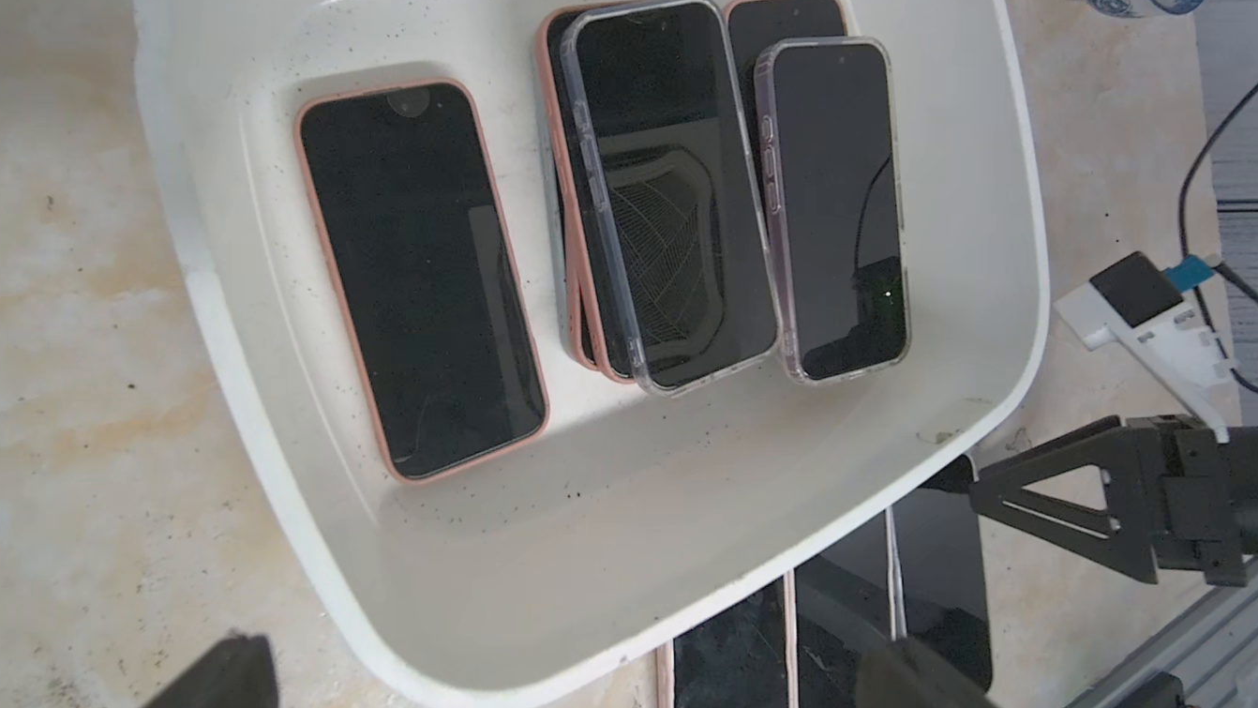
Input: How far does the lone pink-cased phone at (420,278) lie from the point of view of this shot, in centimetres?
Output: around 25.5 cm
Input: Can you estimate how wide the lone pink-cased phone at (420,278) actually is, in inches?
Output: around 2.8 in
